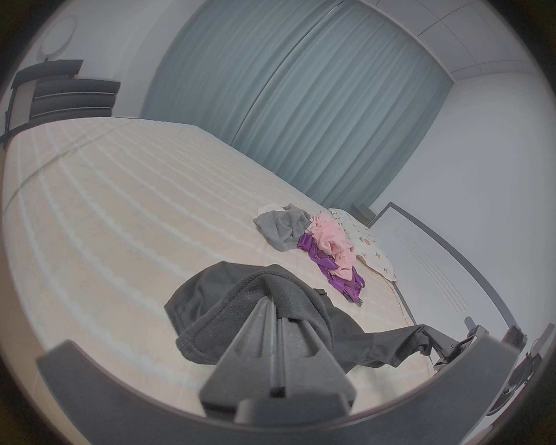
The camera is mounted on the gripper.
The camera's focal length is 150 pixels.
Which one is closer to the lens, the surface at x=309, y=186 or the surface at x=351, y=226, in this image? The surface at x=351, y=226.
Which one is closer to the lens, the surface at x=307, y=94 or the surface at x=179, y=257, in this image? The surface at x=179, y=257.
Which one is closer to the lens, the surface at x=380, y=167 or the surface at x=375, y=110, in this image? The surface at x=375, y=110.
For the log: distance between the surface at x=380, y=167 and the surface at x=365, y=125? About 49.3 cm.
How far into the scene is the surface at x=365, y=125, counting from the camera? About 123.1 cm.
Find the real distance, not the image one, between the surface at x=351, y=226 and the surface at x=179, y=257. About 103.2 cm.
